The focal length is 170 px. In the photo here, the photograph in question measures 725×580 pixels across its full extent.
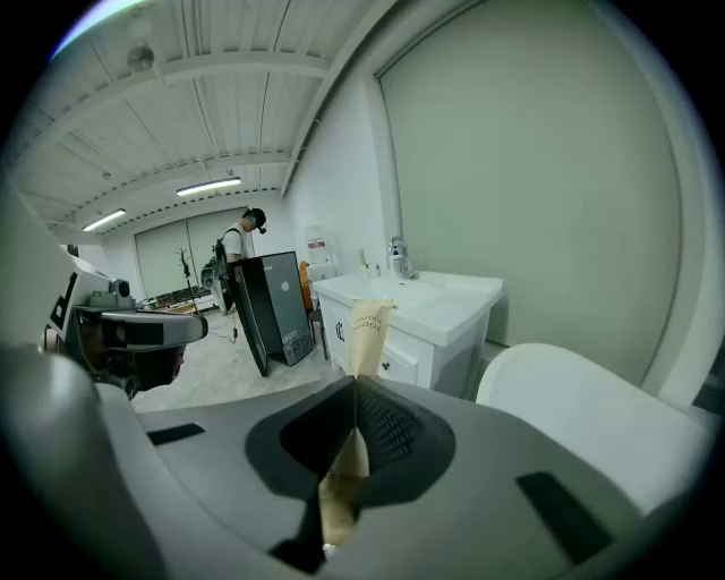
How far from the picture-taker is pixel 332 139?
146.7 cm

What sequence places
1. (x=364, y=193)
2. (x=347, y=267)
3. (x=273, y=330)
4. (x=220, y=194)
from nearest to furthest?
(x=364, y=193) → (x=273, y=330) → (x=347, y=267) → (x=220, y=194)

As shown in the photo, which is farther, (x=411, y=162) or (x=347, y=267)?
(x=347, y=267)

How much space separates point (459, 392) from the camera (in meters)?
0.725

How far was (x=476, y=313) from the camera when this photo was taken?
479 mm

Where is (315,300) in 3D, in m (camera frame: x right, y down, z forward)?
(-0.573, 0.116, 2.080)

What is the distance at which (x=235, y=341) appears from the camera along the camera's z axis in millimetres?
2014

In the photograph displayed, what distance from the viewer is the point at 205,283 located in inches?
104.60

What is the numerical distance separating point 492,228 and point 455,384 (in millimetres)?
775

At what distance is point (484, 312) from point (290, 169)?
12.236ft

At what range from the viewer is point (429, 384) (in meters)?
0.469

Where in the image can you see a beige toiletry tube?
(365, 334)

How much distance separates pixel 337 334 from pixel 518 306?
1.051 m

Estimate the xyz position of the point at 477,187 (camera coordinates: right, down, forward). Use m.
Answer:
(0.604, -0.543, 0.712)

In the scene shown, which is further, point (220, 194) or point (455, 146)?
point (220, 194)

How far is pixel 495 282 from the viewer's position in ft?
2.120

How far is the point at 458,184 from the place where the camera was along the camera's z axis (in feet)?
2.599

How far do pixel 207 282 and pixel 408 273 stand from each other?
367.8 centimetres
